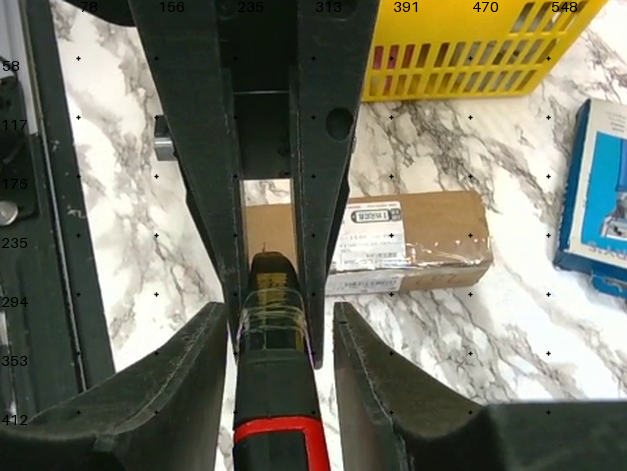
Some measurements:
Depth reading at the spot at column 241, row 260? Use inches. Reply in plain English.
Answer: Close to 6.4 inches.
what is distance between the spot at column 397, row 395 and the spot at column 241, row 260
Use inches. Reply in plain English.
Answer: My estimate is 3.5 inches.
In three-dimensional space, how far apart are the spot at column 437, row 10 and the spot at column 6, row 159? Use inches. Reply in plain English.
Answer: 19.0 inches
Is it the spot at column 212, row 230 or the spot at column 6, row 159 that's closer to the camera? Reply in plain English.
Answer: The spot at column 212, row 230, it seems.
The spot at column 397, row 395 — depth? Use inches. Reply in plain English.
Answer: Approximately 3.2 inches.
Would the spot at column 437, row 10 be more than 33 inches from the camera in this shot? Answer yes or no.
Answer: No.
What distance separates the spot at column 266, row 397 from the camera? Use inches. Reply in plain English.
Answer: Around 4.1 inches.
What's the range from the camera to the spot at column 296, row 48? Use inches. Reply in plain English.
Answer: Looks like 5.6 inches.
